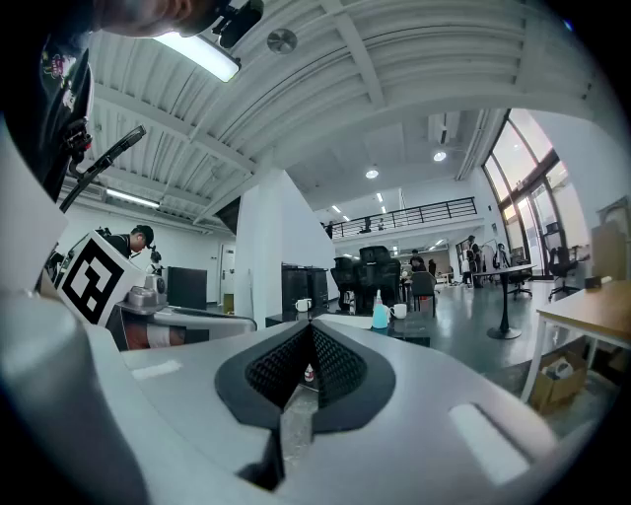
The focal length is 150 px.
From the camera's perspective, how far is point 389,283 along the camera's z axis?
54.98 inches

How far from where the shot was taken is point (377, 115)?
1133mm

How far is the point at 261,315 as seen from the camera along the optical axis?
58.24 inches

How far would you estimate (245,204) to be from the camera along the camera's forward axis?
8.052 feet

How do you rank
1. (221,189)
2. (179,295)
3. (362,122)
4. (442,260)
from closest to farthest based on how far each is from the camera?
(179,295) < (362,122) < (221,189) < (442,260)

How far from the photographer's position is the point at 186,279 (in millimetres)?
1167

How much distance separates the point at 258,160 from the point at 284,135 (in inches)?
22.79

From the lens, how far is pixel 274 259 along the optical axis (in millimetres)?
1667

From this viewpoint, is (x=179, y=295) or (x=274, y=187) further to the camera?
(x=274, y=187)

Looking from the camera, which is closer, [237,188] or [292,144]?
[292,144]

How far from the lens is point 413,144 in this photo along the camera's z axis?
4.06 meters

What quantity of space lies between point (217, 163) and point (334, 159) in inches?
182.97

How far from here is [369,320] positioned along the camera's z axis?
0.91 m

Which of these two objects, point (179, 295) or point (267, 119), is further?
point (267, 119)

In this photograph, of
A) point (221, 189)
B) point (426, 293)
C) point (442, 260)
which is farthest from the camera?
point (442, 260)

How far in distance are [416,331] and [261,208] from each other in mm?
1879

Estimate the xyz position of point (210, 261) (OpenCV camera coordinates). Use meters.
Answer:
(-3.369, 0.402, 4.231)

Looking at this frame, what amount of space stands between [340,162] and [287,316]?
6072 mm

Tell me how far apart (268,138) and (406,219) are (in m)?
6.14

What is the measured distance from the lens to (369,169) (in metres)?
5.65

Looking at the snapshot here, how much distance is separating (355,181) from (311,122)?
18.313 feet

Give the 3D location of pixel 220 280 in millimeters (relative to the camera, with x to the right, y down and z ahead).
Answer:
(-3049, 1006, 4289)

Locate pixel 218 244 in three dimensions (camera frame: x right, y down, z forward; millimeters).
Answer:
(-3262, -179, 4525)
